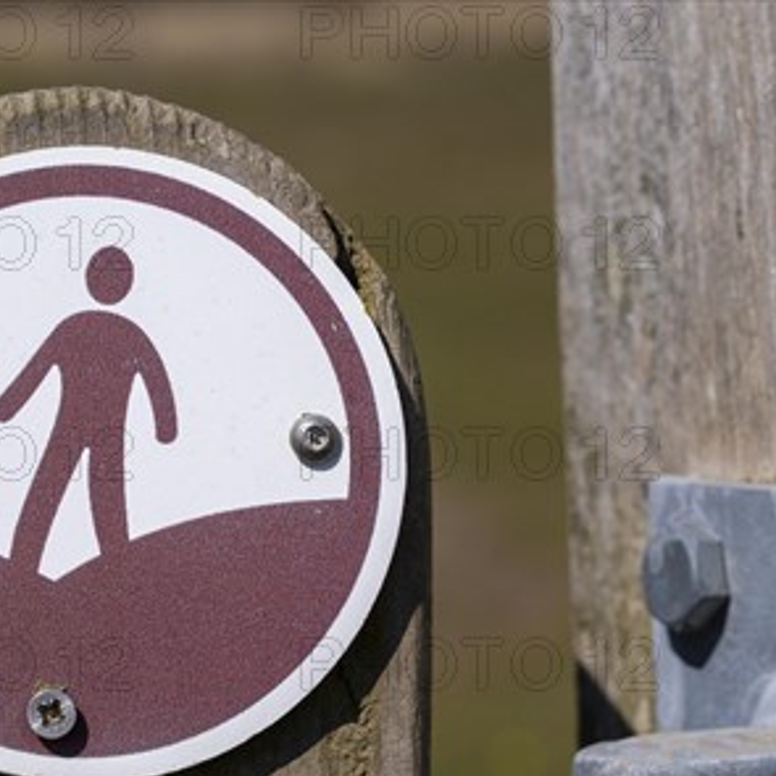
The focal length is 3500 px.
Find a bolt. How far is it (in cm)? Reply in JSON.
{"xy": [685, 582], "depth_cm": 56.9}
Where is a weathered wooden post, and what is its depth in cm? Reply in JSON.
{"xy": [98, 603], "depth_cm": 47.3}
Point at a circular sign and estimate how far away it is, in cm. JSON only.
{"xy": [88, 464], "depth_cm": 47.2}
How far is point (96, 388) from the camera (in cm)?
47.2
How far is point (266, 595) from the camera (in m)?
0.47
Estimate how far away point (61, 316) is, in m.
0.47
